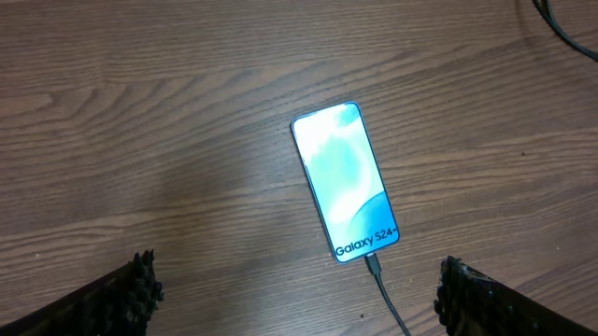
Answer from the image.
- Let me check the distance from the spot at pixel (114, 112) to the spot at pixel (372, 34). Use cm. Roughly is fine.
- My estimate is 28 centimetres.
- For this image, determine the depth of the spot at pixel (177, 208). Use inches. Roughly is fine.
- Approximately 12 inches.
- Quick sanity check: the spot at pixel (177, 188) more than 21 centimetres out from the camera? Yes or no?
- Yes
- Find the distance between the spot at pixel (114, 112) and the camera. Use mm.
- Its depth is about 289 millimetres.
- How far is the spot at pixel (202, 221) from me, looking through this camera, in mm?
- I'd say 300 millimetres.
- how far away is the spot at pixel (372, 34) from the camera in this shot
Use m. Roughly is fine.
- It's roughly 0.34 metres from the lens.
